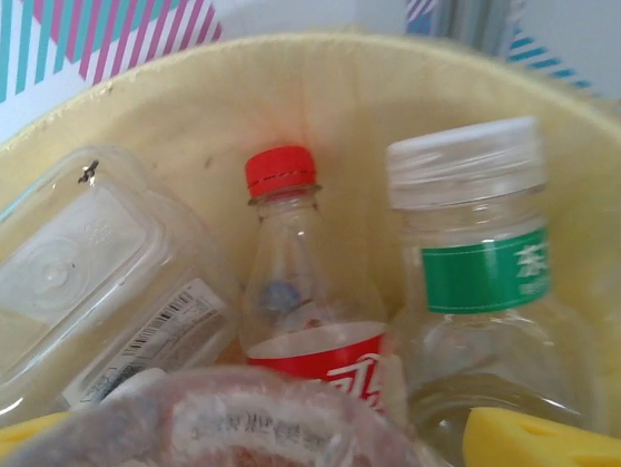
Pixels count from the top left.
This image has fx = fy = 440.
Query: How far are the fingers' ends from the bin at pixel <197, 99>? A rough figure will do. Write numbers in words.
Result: One hundred fifty-seven millimetres.
